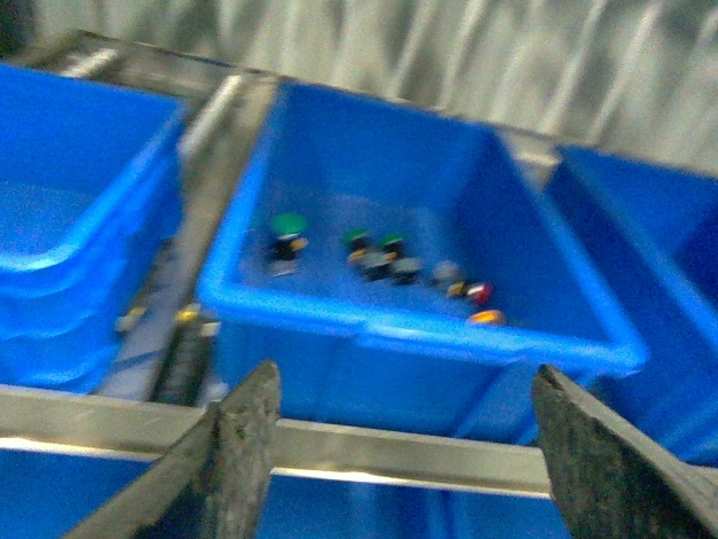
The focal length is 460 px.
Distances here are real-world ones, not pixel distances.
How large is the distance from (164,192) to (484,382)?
393 mm

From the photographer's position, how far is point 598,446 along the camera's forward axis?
75 millimetres

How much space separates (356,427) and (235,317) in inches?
6.31

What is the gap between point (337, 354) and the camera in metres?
0.356

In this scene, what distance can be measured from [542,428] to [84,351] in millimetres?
391

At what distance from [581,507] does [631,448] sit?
0.056ft

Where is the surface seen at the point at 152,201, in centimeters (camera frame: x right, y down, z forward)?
(-21.3, -7.0, 47.2)

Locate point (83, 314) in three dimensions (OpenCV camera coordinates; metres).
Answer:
(-0.218, 0.036, 0.359)

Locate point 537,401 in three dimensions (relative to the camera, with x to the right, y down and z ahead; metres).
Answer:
(0.038, 0.028, 0.096)

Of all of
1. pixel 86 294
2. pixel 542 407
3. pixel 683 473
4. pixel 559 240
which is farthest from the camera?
pixel 559 240

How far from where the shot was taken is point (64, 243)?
0.325 meters

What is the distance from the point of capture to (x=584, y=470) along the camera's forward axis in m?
0.079

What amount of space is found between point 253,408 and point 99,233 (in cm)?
33.5

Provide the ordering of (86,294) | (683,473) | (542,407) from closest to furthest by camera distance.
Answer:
(683,473) < (542,407) < (86,294)

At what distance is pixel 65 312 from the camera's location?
1.117ft

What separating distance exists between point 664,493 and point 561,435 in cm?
2.2

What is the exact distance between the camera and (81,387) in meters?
0.383

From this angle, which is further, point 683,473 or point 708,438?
point 708,438

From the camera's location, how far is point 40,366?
1.188 feet

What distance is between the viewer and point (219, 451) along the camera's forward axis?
0.071 m

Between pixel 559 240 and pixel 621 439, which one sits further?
pixel 559 240

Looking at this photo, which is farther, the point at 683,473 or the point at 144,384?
the point at 144,384

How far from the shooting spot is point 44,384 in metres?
0.369
